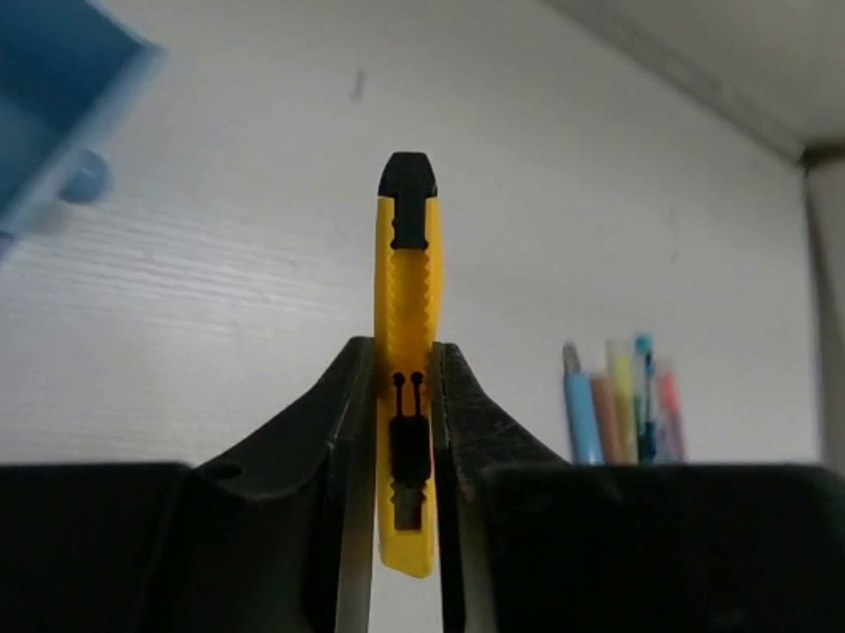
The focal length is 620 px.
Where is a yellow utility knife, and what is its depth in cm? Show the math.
Location: (406, 280)
Opposite edges: (408, 153), (408, 573)
Apparent span = 573 − 153 = 420 px
Actual span ≈ 9.7 cm
Depth = focal length × actual span / apparent span = 620 × 9.7 / 420 = 14.3 cm
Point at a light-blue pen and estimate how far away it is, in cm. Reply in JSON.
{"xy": [587, 450], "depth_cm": 39.3}
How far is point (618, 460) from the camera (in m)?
0.412
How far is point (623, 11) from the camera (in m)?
0.503
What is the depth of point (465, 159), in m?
0.368
